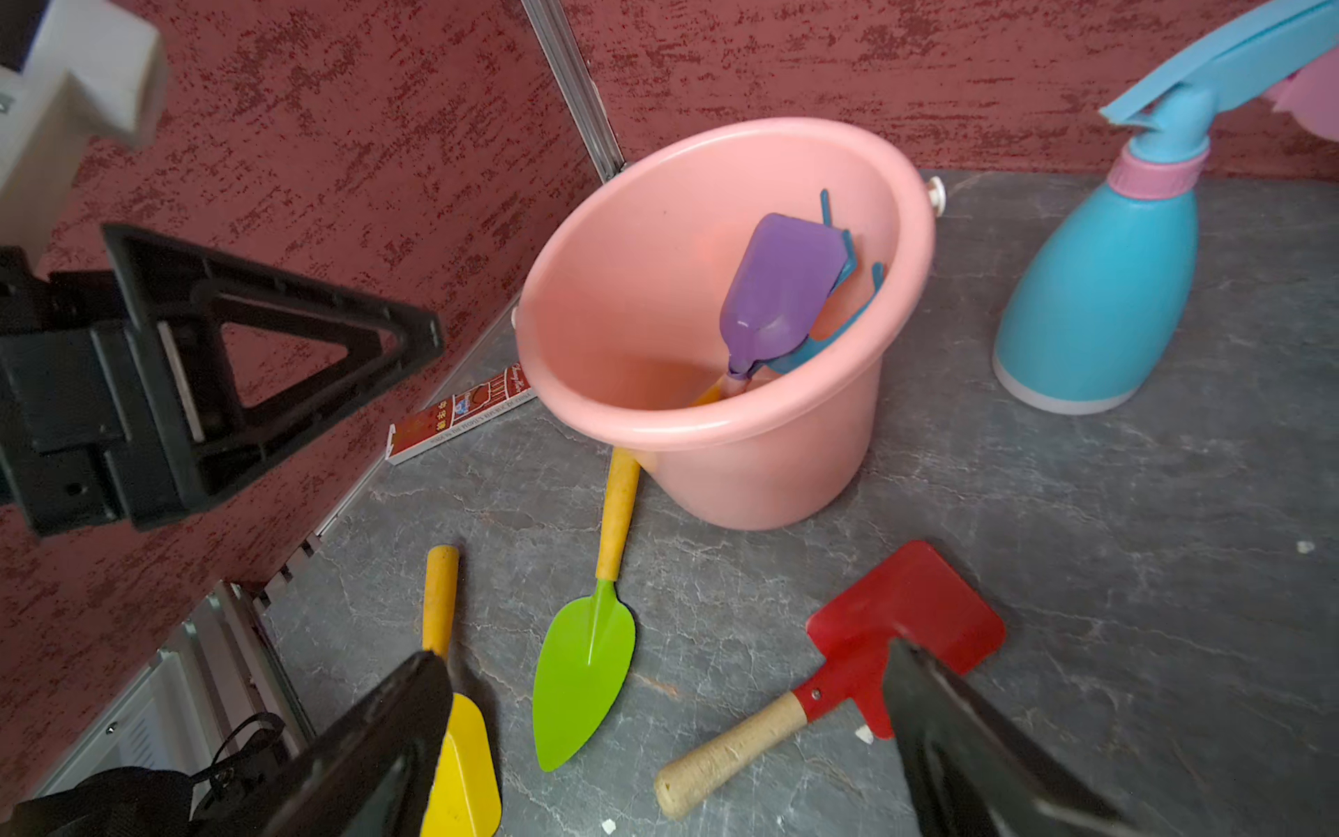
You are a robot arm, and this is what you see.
Between the purple scoop and the pink bucket, the nearer to the camera turns out to be the pink bucket.
Measured across, the purple scoop comes to 61 mm.
The direct distance between the purple scoop at column 792, row 266 and the pink bucket at column 750, row 460 works out to 128 mm.
